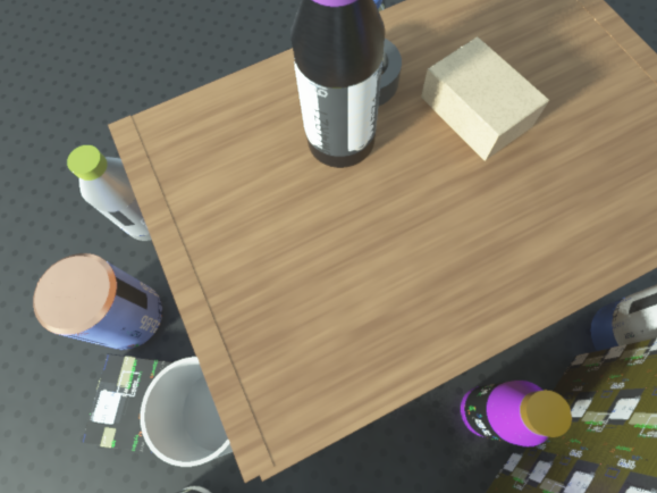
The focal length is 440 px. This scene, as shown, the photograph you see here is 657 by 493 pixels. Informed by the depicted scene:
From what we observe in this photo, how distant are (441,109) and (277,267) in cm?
15.8

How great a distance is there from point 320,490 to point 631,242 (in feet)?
1.121

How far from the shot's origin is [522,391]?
325 millimetres

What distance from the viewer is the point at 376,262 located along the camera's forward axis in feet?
0.908

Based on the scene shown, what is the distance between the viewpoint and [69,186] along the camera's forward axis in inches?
21.56

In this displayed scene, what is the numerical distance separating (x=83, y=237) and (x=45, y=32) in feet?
1.126

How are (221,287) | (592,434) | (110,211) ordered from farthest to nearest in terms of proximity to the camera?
(110,211), (592,434), (221,287)

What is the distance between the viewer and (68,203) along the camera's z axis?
1.770 ft

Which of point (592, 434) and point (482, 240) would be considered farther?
point (592, 434)

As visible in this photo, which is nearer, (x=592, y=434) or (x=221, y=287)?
(x=221, y=287)

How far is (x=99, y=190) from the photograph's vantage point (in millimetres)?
417

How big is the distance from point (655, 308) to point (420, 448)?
0.796 feet

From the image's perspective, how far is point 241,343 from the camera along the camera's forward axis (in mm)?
263

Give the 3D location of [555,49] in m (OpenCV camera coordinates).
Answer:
(0.170, -0.148, 0.328)

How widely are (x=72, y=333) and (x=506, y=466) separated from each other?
413 mm

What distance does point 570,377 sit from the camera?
16.62 inches

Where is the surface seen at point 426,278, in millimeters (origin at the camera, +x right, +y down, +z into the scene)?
(61, 20, 272)

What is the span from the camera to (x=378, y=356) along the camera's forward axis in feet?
0.843

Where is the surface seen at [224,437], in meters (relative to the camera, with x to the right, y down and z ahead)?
(-0.104, 0.192, 0.434)

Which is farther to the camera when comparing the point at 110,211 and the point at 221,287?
the point at 110,211

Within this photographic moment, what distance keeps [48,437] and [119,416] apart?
0.307 feet

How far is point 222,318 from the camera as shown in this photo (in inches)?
10.59

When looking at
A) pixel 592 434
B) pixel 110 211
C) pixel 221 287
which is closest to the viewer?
pixel 221 287
